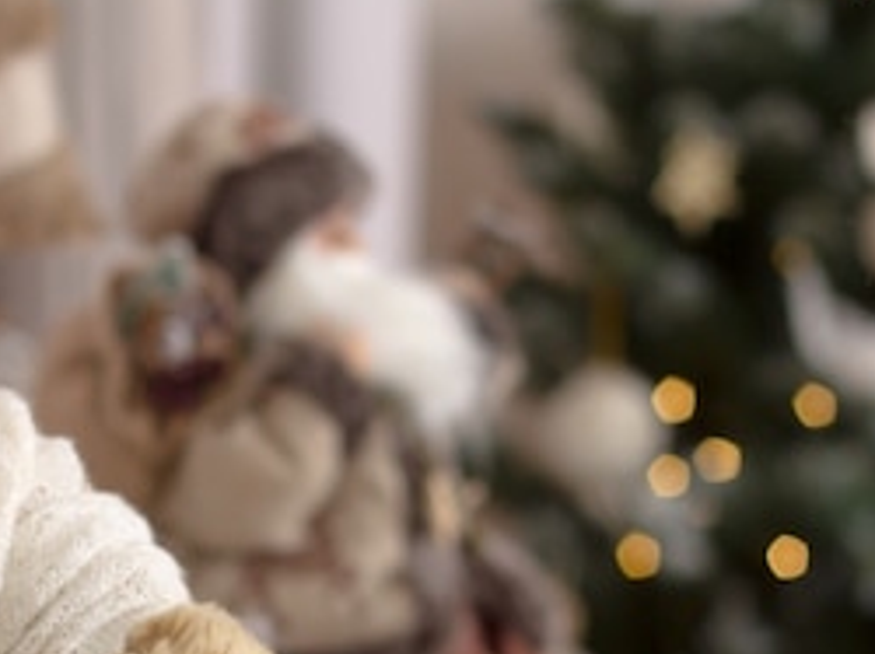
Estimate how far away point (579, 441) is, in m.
2.328
